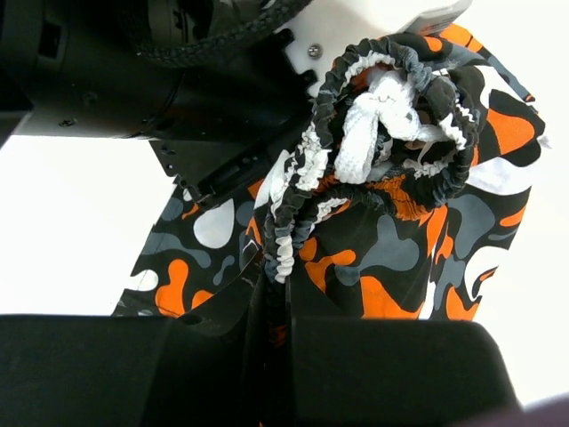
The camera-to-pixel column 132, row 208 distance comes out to 26.0 centimeters.
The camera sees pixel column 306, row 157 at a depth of 10.3 centimeters.
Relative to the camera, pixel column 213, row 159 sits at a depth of 17.0 centimeters.
